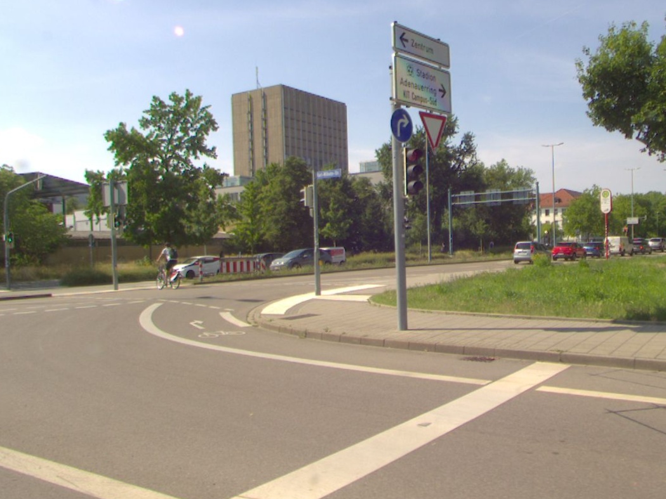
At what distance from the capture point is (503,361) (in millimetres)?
8568

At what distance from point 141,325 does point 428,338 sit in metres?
6.79

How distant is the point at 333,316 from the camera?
44.7ft

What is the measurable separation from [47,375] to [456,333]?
241 inches

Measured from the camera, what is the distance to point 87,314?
15968 mm

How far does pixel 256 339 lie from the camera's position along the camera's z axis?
11482mm

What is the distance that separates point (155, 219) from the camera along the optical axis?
166 ft

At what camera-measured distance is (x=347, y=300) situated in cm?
1671

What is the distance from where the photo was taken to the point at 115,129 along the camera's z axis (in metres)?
53.8

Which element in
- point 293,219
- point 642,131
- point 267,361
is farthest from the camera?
point 293,219

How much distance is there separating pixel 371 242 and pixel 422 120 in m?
67.3

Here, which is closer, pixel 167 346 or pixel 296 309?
pixel 167 346

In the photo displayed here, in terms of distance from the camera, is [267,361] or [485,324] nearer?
[267,361]

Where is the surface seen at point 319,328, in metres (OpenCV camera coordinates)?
(-0.22, 1.45, 11.94)

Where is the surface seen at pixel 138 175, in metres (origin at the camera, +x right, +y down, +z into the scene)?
(-15.31, -5.63, 52.02)

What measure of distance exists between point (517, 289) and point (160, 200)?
4191 centimetres

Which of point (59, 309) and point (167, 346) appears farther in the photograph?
point (59, 309)

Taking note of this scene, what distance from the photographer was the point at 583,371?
7.71 meters

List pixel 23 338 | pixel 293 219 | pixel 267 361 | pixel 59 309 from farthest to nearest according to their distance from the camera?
pixel 293 219 → pixel 59 309 → pixel 23 338 → pixel 267 361

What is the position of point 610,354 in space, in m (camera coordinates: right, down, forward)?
(3.85, 1.40, 8.25)

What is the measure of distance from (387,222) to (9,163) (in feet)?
147

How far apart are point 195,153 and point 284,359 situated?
48901 millimetres

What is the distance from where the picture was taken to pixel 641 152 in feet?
77.0
